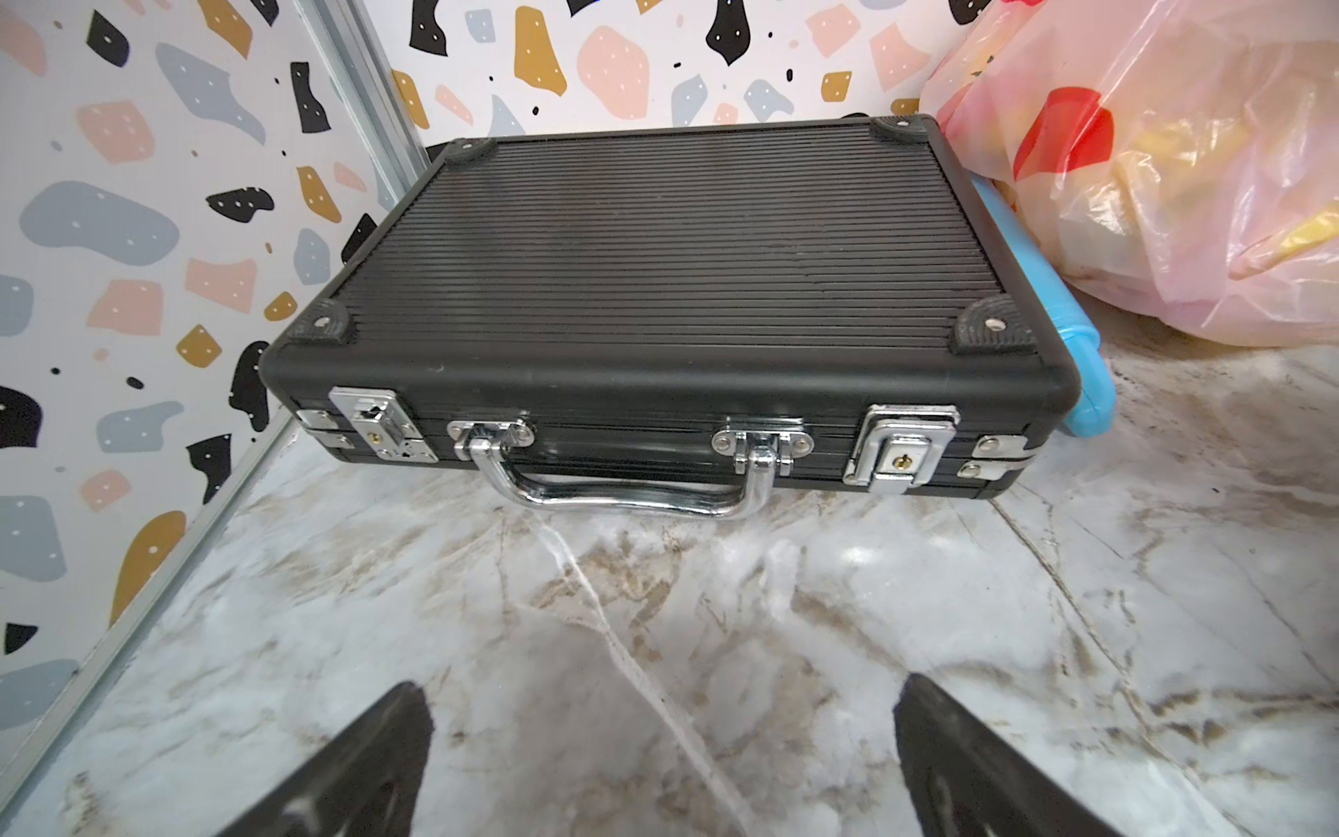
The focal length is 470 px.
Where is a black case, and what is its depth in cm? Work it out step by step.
Position in the image: (639, 289)
Opposite edges: (338, 275), (1044, 311)
Size in the image = sqrt((1044 - 338)^2 + (311 - 275)^2) = 707 px
Real size ≈ 28.0 cm
Distance from the camera = focal length * real size / size in the image = 470 * 28.0 / 707 = 18.6 cm
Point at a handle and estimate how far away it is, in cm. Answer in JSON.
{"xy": [644, 498], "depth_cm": 18.1}
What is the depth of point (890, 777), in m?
0.135
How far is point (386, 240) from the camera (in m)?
0.227
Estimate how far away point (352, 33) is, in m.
0.351
